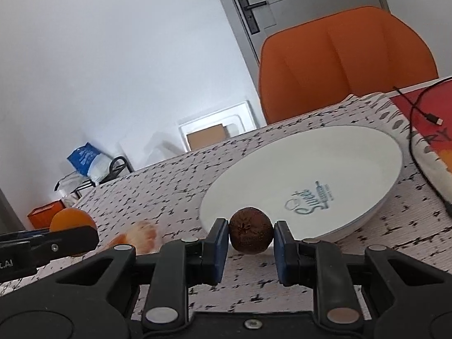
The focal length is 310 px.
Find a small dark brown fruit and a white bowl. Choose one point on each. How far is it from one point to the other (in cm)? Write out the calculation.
Small dark brown fruit: pixel (249, 227), depth ≈ 12.6 cm
White bowl: pixel (323, 180), depth ≈ 32.7 cm
Offset in the image plane ≈ 7.7 cm
Depth offset = 32.7 - 12.6 = 20.1 cm
Straight-line distance = √(offset in the image plane² + depth offset²) = √(7.7² + 20.1²) = 21.5 cm
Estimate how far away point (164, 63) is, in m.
1.750
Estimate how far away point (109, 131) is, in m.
1.960
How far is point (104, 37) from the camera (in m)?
1.699
